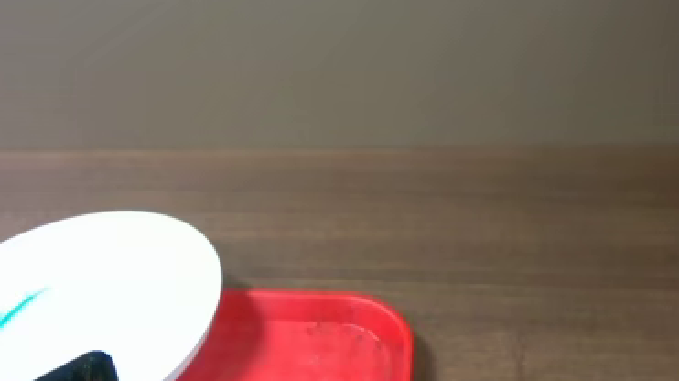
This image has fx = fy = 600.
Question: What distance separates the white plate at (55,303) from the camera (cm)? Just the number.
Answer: 40.9

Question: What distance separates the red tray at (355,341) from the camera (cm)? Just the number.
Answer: 37.2

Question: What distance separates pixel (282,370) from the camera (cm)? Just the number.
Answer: 35.6

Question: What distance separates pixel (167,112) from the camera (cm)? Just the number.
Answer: 63.7

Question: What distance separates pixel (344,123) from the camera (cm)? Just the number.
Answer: 62.0

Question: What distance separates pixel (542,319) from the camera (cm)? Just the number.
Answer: 37.8

